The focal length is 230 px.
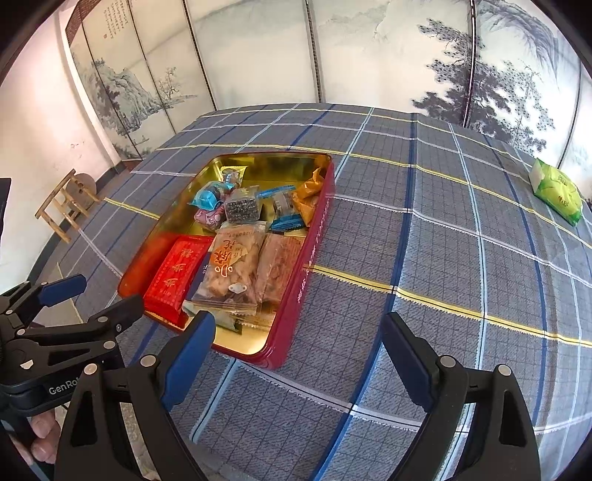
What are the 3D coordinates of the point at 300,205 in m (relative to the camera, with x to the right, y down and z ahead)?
(0.004, -0.049, 0.239)

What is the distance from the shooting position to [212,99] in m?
0.804

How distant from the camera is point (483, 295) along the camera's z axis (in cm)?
17.1

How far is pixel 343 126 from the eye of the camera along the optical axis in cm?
41.6

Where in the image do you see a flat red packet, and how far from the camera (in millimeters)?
[174,274], 223 millimeters

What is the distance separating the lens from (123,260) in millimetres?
274

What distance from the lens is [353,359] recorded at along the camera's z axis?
16.5cm

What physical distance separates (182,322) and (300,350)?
0.120 meters

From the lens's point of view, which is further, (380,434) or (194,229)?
(194,229)

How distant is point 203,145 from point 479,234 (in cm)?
55.8

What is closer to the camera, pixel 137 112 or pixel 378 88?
pixel 378 88

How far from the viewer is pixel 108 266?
272 mm

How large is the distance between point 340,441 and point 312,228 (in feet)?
0.571

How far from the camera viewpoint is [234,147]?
42.2 cm

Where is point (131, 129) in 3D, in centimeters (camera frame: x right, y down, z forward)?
(-121.6, -89.0, 116.5)

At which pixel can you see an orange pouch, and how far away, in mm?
(309, 196), 239 mm

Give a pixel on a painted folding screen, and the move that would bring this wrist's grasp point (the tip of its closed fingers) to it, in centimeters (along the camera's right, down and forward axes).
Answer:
(259,56), offset (-13.5, -73.6, 45.8)

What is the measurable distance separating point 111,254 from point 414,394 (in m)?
0.422

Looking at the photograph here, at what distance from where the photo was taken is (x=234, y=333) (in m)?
0.193

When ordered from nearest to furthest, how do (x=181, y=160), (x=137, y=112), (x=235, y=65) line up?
(x=181, y=160) < (x=235, y=65) < (x=137, y=112)
